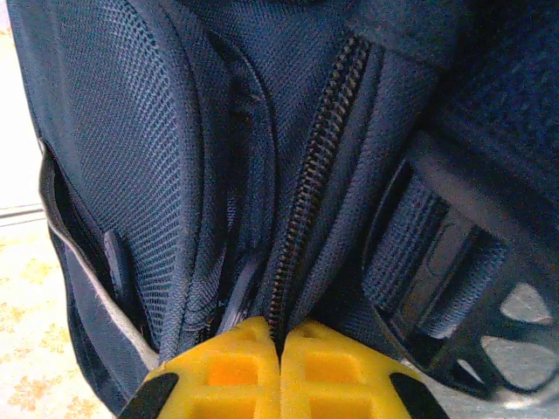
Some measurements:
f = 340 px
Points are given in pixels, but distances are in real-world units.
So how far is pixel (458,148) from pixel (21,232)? ~33.9 inches.
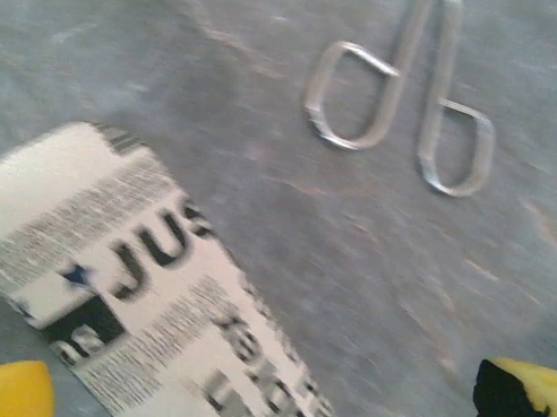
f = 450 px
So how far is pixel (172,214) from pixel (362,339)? ~4.6 inches.
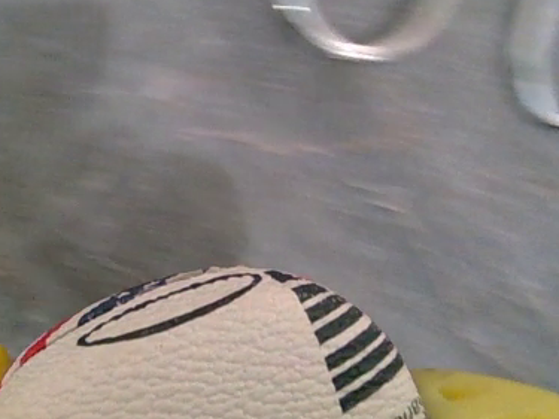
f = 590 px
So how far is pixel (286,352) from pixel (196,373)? ~0.4 inches.
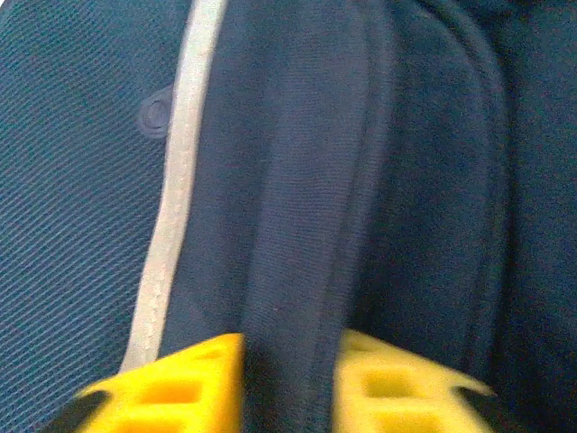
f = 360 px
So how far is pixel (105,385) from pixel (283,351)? ~1.4 inches.
